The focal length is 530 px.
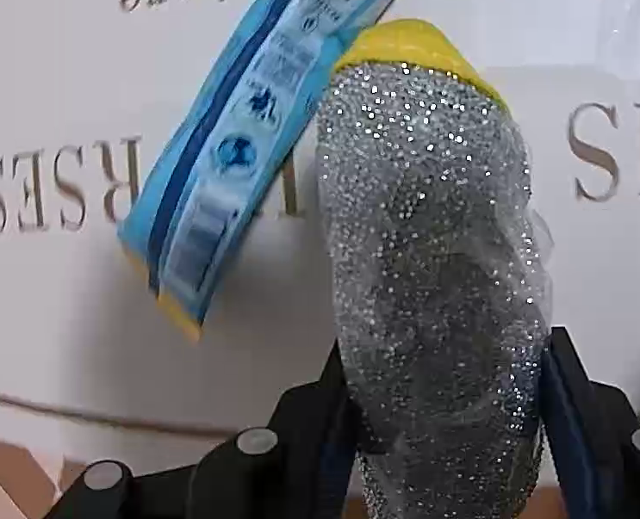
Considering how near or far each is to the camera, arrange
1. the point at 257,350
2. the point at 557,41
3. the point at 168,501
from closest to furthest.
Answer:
the point at 168,501 → the point at 557,41 → the point at 257,350

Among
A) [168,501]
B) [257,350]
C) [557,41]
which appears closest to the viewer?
[168,501]

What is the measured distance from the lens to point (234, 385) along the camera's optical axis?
15.5cm

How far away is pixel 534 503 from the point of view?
14.3 centimetres

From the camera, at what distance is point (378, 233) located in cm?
8.1

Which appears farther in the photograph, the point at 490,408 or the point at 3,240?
the point at 3,240

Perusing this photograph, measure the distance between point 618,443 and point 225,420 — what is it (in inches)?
4.64

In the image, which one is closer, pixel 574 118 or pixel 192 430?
pixel 574 118

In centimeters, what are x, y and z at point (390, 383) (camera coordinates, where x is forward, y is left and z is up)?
(8.9, -1.2, -2.2)

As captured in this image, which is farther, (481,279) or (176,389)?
(176,389)

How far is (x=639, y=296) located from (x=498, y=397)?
0.066 m

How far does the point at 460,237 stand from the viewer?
82mm

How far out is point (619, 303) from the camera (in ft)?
0.413

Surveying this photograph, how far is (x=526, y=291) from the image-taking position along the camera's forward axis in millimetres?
90

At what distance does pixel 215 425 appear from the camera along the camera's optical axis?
0.524 ft

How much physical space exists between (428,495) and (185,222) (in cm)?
9.5

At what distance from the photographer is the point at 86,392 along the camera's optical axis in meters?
0.171

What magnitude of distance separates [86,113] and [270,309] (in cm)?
8.4

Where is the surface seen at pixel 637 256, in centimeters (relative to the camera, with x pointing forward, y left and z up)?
(12.3, -8.4, -0.1)

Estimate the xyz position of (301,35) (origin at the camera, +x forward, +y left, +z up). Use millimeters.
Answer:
(129, 7, 57)

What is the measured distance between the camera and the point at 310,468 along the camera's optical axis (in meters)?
0.079

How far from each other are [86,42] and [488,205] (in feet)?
0.452

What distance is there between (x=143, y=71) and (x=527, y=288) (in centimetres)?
12.3
